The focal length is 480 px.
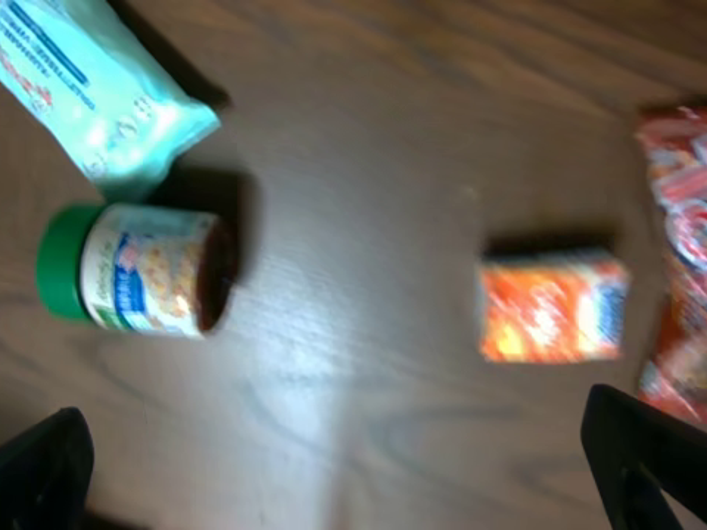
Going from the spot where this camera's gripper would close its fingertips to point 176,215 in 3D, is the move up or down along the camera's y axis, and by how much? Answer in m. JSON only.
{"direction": "up", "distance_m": 0.060}

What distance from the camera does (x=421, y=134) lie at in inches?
10.02

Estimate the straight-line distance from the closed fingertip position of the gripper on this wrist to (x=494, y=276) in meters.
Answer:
0.177

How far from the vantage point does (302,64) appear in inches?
9.71

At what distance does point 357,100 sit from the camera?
0.251 m

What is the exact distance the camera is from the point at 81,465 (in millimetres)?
84

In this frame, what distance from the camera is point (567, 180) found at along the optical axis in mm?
257

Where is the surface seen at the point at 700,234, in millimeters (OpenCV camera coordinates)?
(165, -14, 235)

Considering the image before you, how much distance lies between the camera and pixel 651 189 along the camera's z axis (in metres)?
0.256

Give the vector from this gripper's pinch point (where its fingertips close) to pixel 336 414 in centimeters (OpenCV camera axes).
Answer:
(-0.6, 6.5, 22.4)

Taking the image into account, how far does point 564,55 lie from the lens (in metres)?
0.237

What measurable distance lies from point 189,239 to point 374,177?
0.104 metres

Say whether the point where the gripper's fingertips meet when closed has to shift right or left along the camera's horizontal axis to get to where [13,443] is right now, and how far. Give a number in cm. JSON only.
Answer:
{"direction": "left", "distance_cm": 4.7}

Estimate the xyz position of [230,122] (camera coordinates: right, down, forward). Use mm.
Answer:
(-68, -78, 259)

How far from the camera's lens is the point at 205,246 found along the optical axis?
23.2cm

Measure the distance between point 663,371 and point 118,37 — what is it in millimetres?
340

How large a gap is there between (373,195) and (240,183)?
0.076m

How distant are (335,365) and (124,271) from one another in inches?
5.57

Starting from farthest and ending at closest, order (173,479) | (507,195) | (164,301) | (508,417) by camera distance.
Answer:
(173,479) → (508,417) → (507,195) → (164,301)

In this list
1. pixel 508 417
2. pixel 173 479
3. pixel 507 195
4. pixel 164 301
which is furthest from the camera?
pixel 173 479

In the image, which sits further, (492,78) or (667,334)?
(667,334)

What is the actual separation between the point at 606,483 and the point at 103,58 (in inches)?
10.24

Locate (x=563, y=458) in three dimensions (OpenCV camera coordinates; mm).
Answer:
(136, 126, 316)

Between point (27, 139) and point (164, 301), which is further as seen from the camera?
point (27, 139)

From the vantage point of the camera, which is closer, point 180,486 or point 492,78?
point 492,78

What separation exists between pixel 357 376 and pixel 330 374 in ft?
0.056

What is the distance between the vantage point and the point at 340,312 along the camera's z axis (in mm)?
293
